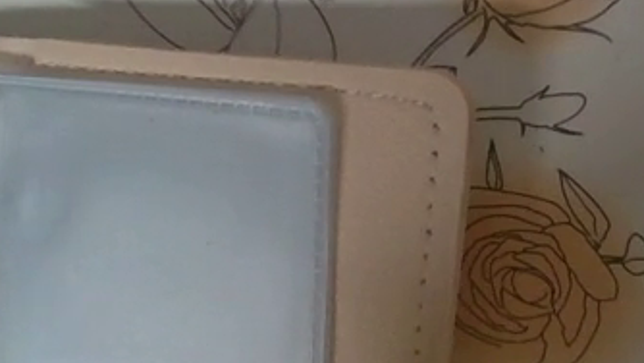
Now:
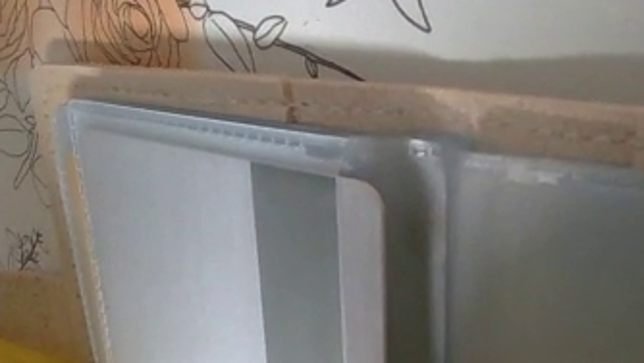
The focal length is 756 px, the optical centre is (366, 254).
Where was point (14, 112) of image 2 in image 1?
out of view
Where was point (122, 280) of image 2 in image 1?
out of view
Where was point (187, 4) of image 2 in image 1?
out of view
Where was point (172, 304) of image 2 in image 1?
out of view
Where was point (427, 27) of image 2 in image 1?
out of view
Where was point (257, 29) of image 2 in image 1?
out of view
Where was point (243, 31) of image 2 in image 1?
out of view
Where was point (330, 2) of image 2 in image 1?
out of view
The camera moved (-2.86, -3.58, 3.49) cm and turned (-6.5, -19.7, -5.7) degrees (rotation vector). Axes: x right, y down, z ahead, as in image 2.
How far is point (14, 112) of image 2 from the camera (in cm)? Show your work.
Same point in image 1: out of view, so can't triangulate
Depth by eye: about 13.9 cm
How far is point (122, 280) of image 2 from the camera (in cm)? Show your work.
Same point in image 1: out of view, so can't triangulate
Depth by eye: about 11.4 cm
